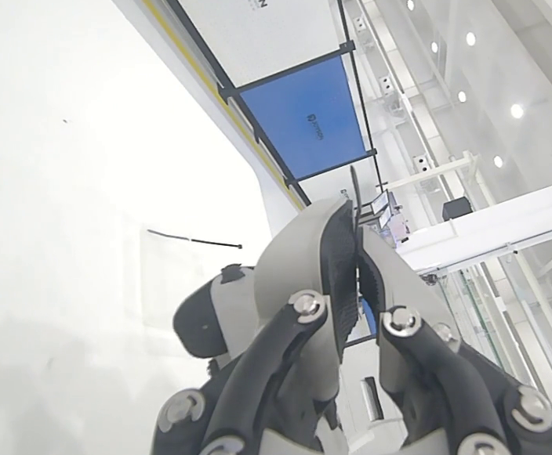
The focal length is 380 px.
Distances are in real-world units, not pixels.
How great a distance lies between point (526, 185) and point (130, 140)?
4424 mm

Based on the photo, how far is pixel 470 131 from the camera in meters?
4.564

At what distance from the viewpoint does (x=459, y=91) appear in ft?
14.982

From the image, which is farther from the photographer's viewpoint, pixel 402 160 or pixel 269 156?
pixel 402 160

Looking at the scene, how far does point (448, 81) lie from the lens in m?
4.659

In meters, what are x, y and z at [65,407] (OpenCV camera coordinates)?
(-0.116, 0.101, 0.228)

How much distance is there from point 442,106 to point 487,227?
3.056 m

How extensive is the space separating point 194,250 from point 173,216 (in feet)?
0.154

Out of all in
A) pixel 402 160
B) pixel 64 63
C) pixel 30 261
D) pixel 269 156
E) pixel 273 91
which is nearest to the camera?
pixel 30 261

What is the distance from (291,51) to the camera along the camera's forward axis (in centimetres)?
233.2

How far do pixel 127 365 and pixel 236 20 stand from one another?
228.6 centimetres

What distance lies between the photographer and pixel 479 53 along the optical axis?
384.4 cm

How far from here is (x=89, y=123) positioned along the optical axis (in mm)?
339

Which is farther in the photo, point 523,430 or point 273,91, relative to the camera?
point 273,91

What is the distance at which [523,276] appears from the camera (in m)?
4.016

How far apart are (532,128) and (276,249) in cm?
427.5

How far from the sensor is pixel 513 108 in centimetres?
349.6

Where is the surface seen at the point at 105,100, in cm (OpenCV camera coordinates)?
(-15.6, -11.9, 37.2)

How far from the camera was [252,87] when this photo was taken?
258.4 cm

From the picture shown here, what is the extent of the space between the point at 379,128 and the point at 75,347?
17.196ft

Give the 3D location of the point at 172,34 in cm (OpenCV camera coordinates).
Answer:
(-57.4, -109.1, 217.4)

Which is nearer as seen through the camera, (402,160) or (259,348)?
(259,348)

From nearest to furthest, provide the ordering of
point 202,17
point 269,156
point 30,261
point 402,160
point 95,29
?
1. point 30,261
2. point 95,29
3. point 202,17
4. point 269,156
5. point 402,160
